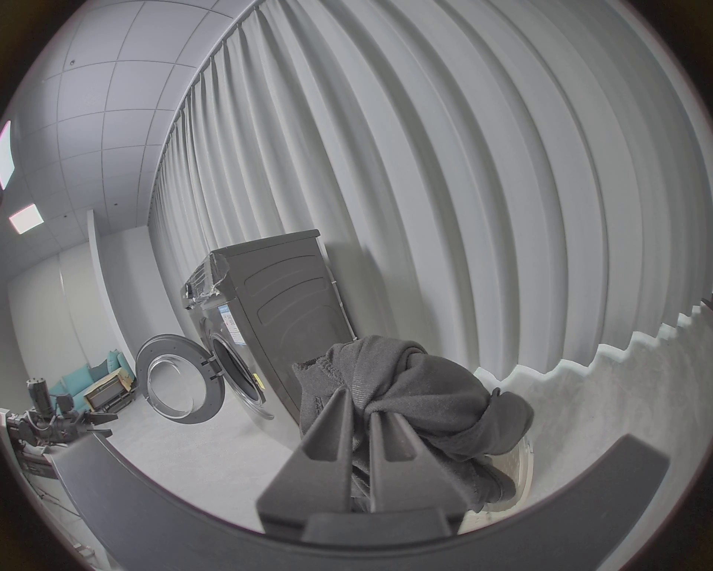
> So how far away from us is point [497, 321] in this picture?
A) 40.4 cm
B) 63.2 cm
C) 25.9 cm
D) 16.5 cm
B
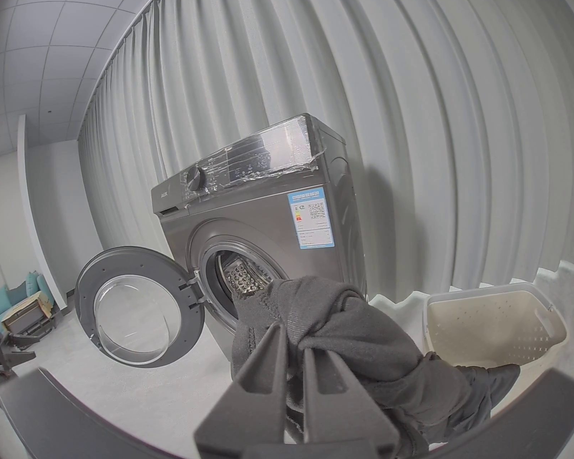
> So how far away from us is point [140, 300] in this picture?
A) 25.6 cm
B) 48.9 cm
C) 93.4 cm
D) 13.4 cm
B
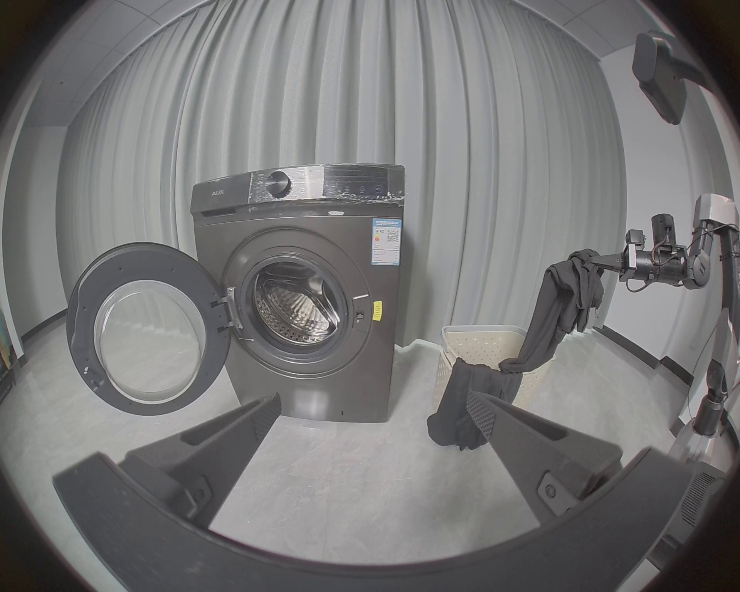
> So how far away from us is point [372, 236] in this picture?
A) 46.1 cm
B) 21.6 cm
A
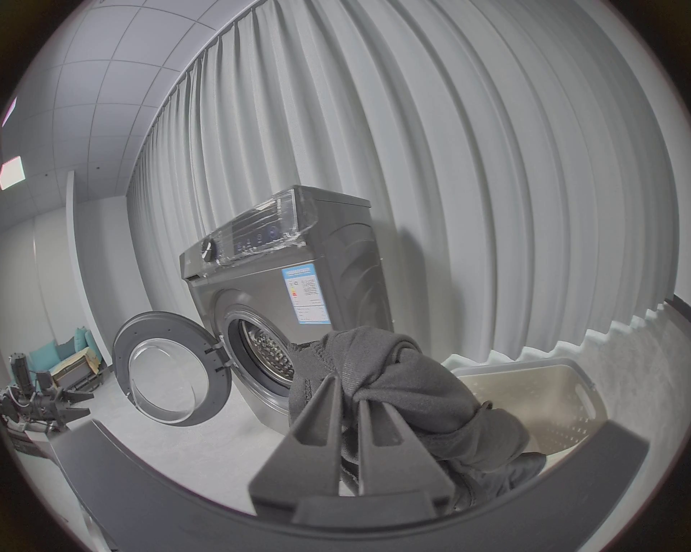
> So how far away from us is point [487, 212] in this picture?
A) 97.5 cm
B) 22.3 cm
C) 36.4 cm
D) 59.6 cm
D
